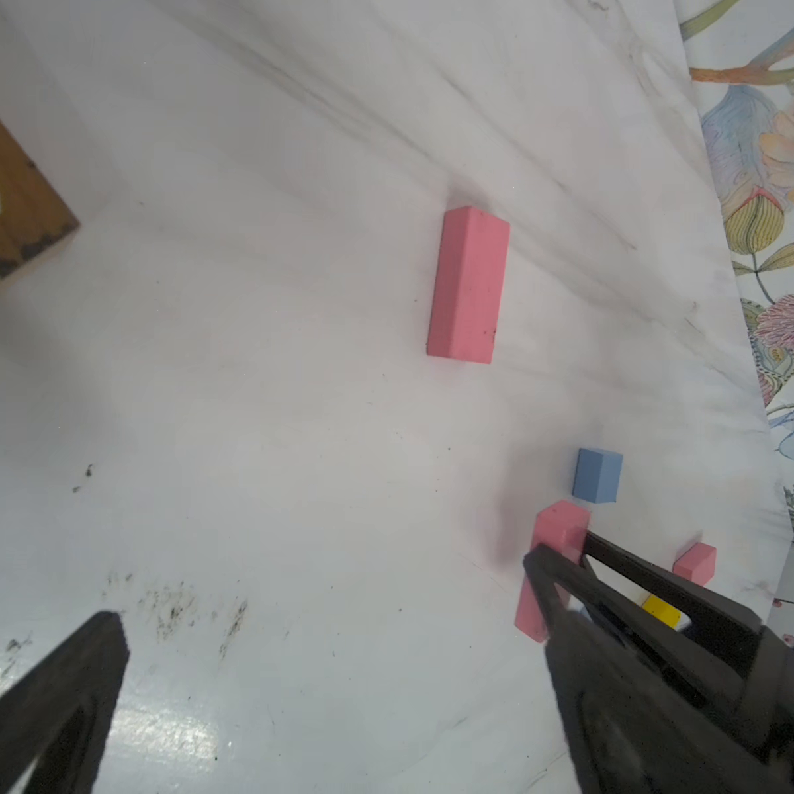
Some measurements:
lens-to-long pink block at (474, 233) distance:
7 in.
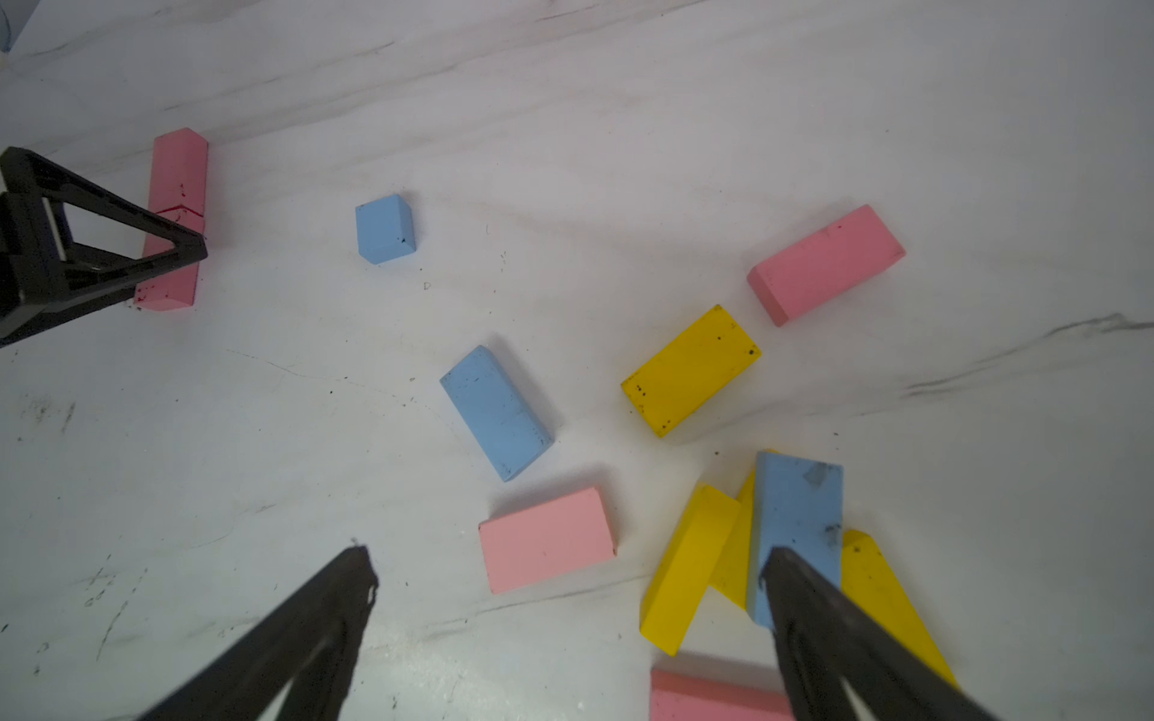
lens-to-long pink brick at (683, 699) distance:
6 in.
